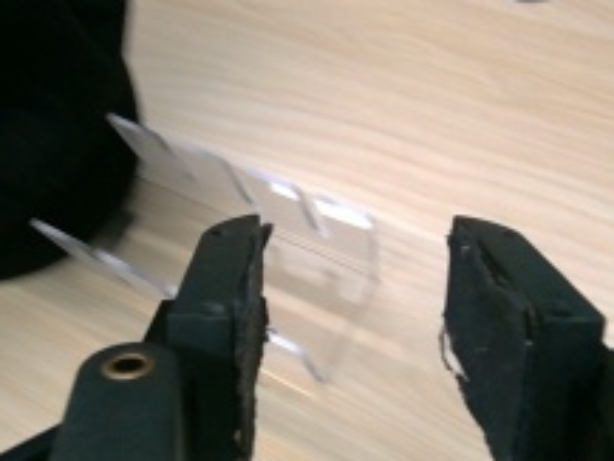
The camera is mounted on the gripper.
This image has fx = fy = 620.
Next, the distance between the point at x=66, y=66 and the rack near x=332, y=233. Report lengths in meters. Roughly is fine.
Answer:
0.14 m
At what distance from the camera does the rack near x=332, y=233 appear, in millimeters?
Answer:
309 mm
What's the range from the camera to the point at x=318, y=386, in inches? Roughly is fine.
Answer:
12 in
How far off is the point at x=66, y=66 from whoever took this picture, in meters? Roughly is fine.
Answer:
0.24 m
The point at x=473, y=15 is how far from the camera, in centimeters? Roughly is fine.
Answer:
39 cm
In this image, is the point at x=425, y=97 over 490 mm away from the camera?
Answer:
no
